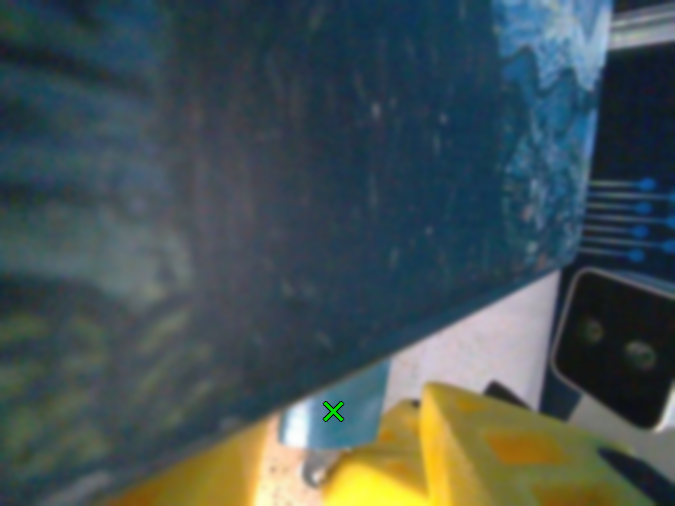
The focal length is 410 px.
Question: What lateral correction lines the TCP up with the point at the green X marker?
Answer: 0.2 centimeters left.

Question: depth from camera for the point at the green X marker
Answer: I'd estimate 8.8 centimeters.

